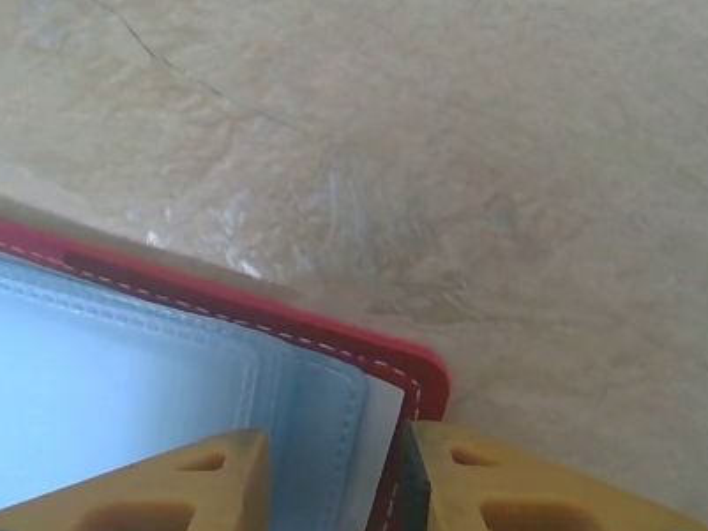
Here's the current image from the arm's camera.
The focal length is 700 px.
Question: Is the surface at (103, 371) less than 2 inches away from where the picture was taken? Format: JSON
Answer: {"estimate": false}

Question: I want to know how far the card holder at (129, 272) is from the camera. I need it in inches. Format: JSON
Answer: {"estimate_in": 4.0}

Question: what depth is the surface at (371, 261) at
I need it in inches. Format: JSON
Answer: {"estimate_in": 3.7}

